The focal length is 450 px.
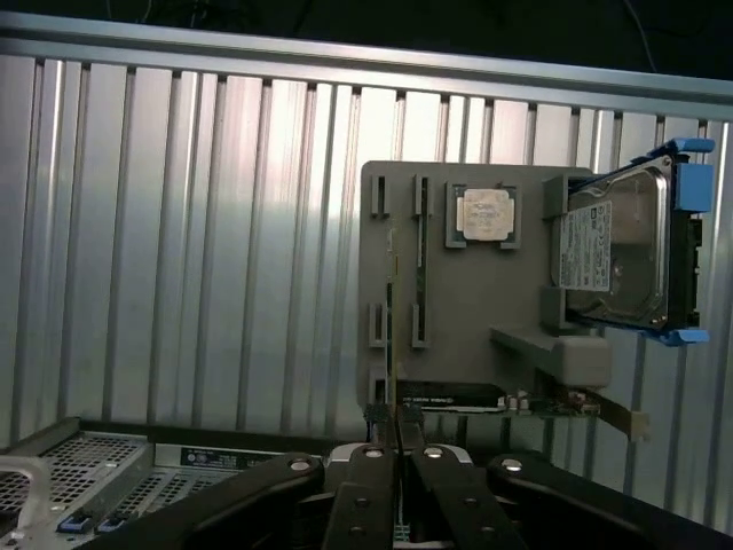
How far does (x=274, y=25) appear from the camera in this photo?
1195 millimetres

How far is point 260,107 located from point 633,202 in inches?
11.90

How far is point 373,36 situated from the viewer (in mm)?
1200

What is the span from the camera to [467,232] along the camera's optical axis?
1.240 feet

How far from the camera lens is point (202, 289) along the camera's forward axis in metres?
0.39

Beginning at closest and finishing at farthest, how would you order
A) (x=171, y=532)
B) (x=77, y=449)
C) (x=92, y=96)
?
(x=171, y=532)
(x=77, y=449)
(x=92, y=96)

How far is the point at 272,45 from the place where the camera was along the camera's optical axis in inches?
15.42

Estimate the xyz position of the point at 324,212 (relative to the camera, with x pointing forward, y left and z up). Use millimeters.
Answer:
(396, 36, 60)

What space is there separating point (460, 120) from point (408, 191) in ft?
0.27

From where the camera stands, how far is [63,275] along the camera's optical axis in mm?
390

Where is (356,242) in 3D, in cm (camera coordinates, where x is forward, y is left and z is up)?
(39.6, 0.7, 3.4)

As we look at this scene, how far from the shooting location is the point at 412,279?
0.39 metres

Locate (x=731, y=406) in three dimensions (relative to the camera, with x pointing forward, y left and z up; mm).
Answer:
(412, -338, -116)

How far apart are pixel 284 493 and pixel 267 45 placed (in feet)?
1.30

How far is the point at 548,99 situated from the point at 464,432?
0.31 m

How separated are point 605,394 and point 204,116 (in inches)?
17.14

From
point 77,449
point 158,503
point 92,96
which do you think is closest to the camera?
point 158,503

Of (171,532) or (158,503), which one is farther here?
(158,503)

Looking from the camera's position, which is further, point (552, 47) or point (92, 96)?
point (552, 47)

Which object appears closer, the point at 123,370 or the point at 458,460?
the point at 458,460

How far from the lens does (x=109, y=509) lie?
29.2cm

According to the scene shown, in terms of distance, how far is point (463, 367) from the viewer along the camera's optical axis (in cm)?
39.1

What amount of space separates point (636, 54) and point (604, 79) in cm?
109.7
